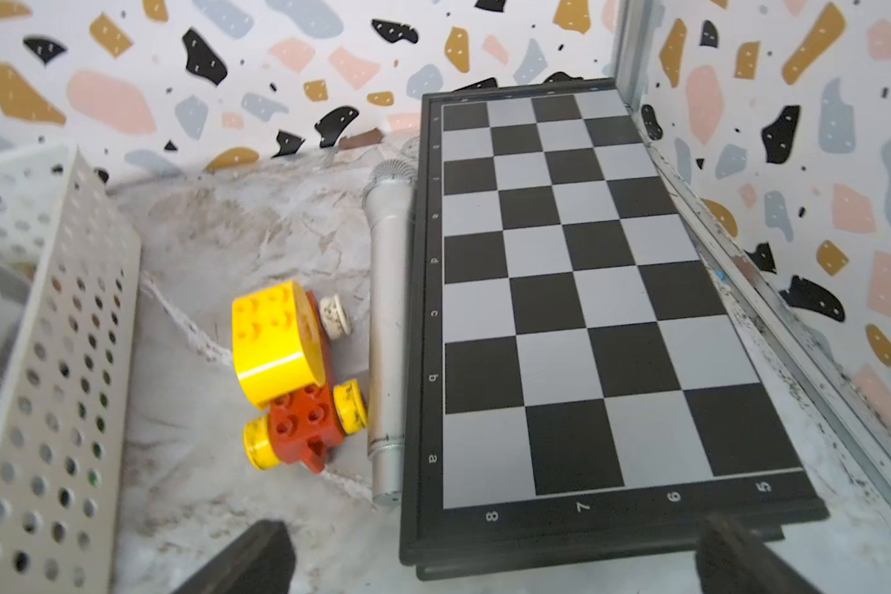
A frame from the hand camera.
Query: Should an alarm that triggers when the silver tube is left of the gripper in the camera view stay silent?
Result: No.
Query: With pixel x growing to the right, is the gripper's x-coordinate larger or smaller than the silver tube's in the camera image?
Result: Larger.
